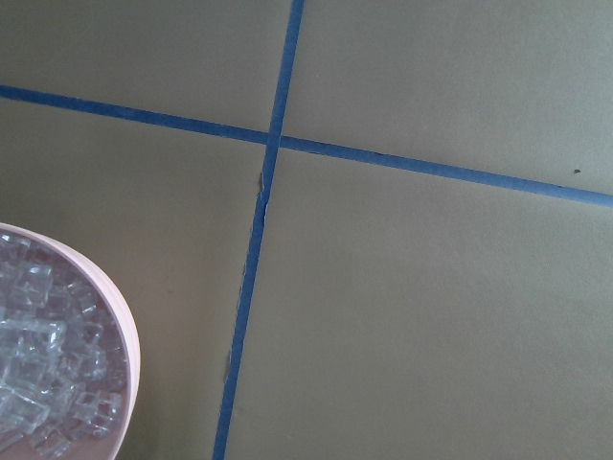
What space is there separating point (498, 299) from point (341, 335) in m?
0.139

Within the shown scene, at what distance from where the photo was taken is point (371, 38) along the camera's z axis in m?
0.371

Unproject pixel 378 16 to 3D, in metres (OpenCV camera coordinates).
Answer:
(0.060, -0.177, 0.371)

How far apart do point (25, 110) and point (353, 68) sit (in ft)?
0.894

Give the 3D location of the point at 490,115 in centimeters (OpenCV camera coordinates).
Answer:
(15.6, -9.6, 37.7)

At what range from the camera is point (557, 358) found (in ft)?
1.263

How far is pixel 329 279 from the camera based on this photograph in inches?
14.77

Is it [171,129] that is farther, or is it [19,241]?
[171,129]

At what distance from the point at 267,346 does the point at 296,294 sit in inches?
1.97

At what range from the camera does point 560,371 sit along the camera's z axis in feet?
1.264

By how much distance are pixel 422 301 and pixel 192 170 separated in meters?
0.224

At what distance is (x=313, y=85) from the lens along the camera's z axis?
37.0cm

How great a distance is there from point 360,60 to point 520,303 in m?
0.248

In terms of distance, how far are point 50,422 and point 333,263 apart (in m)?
0.238

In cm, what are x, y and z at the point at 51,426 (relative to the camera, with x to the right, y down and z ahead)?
(-18.0, 14.0, 31.0)

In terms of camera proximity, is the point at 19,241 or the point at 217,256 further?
the point at 217,256

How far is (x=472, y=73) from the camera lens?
0.375 m

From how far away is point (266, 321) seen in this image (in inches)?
14.71

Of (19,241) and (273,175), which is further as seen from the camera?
(273,175)

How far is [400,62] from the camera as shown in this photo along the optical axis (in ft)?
1.222

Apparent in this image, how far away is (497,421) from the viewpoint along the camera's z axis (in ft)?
1.259
